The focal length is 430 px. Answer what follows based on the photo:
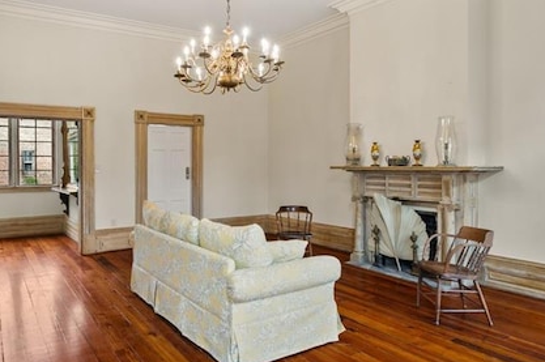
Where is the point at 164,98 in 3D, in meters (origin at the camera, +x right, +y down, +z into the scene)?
(-1.79, -1.36, 6.97)

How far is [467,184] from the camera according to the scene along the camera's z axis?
193 inches

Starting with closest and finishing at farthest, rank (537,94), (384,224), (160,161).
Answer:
1. (537,94)
2. (384,224)
3. (160,161)

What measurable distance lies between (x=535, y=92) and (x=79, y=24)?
19.4ft

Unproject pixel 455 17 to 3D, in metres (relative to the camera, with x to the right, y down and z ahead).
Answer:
(1.98, -1.78, 4.81)

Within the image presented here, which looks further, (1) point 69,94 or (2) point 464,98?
(1) point 69,94

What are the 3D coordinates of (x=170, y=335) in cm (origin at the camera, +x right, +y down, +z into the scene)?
(-83, 125, 347)

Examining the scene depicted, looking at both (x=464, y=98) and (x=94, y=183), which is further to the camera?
(x=94, y=183)

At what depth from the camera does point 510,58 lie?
4.77 m

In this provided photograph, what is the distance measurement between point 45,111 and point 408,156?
491 cm

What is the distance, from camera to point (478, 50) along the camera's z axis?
15.8ft

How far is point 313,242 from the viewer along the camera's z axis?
7.21 metres

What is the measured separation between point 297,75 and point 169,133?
7.99 feet

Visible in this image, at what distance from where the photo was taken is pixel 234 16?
6.38 meters

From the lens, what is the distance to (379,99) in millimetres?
5648

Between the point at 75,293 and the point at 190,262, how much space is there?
6.35 feet

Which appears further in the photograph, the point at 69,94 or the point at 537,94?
the point at 69,94

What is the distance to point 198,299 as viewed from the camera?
3244 millimetres

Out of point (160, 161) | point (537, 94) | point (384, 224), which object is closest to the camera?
point (537, 94)

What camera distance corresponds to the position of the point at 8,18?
5.61 meters

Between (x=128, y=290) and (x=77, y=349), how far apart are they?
1.45 m

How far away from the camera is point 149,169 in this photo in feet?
22.7

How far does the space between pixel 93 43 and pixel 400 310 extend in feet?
18.1
